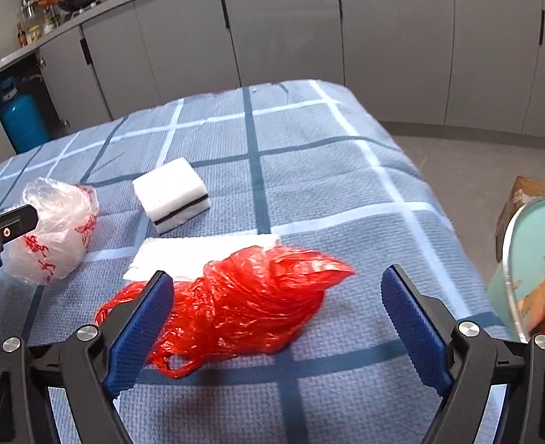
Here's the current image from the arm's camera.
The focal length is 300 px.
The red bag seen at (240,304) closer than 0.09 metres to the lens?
Nope
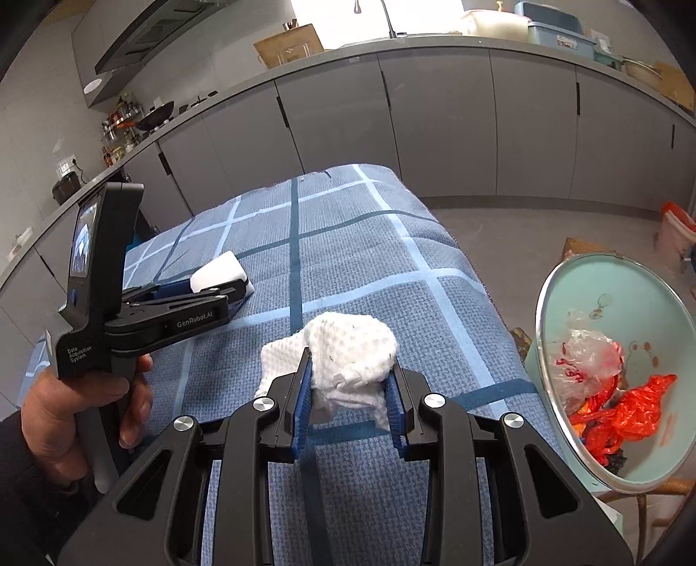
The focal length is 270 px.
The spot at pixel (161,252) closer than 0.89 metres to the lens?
Yep
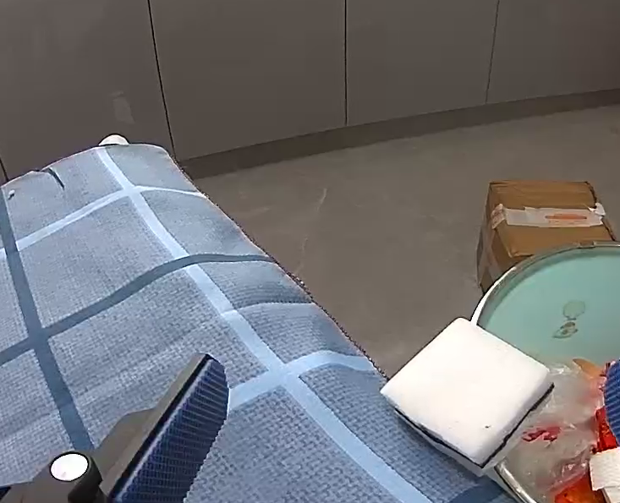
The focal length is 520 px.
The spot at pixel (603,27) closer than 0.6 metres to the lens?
Nope
